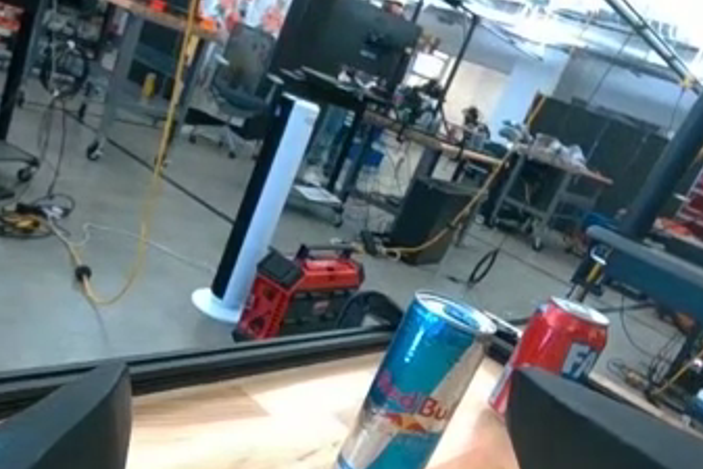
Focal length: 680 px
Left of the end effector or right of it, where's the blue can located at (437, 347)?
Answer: Right, that's it.
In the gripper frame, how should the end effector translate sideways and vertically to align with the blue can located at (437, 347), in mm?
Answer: It's 89 mm to the right and 112 mm down.
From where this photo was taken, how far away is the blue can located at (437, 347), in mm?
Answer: Maybe 383 mm.
